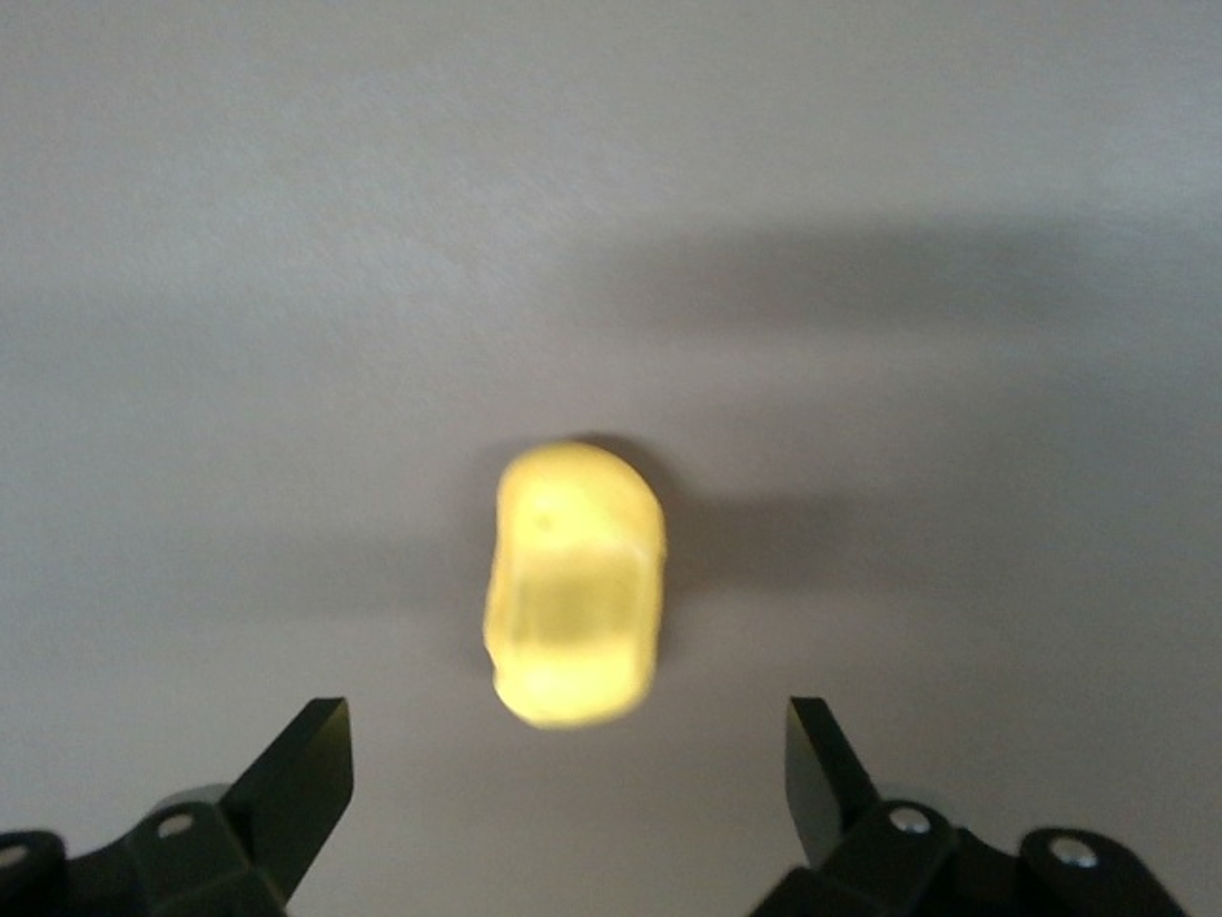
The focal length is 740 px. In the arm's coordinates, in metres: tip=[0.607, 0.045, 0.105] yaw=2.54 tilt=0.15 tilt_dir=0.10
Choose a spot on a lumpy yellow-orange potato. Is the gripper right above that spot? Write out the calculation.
Lumpy yellow-orange potato: at (575, 591)
Going straight down, the gripper lands at: (602, 646)
Gap right in the picture ≈ -0.008 m
Gap up in the picture ≈ 0.017 m
Picture right, in the arm's axes = (cos(yaw), sin(yaw)) = (cos(2.54), sin(2.54)) = (-0.824, 0.566)
Picture up, in the arm's axes = (-sin(yaw), cos(yaw)) = (-0.566, -0.824)
Move = gap right · picture right + gap up · picture up = -0.008 · (-0.824, 0.566) + 0.017 · (-0.566, -0.824) = (-0.003, -0.019) m
Goal = tip + move = (0.607, 0.045) + (-0.003, -0.019) = (0.604, 0.026) m
Distance to move = √((-0.003)² + (-0.019)²) = 0.019 m
Lined up (within 0.02 m)? 0.019 < 0.02, so yes
